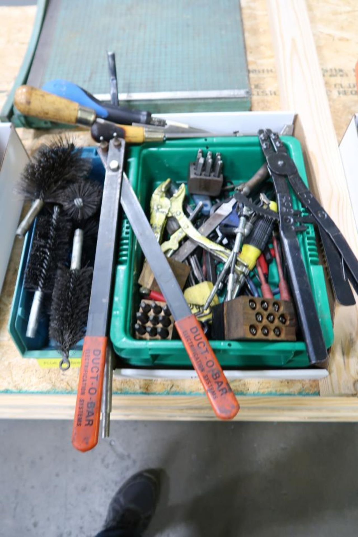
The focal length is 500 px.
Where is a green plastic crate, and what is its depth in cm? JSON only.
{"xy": [131, 259], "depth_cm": 82.1}
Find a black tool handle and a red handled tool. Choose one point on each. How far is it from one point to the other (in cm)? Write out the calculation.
Black tool handle: pixel (298, 275), depth ≈ 78.7 cm
Red handled tool: pixel (102, 306), depth ≈ 74.5 cm
Gap in the image plane ≈ 30.8 cm
Depth gap = 78.7 - 74.5 = 4.2 cm
Total distance = √(gap in the image plane² + depth gap²) = √(30.8² + 4.2²) = 31.1 cm
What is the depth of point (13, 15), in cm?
122.2
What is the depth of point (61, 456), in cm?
118.8
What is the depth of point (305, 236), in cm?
84.0
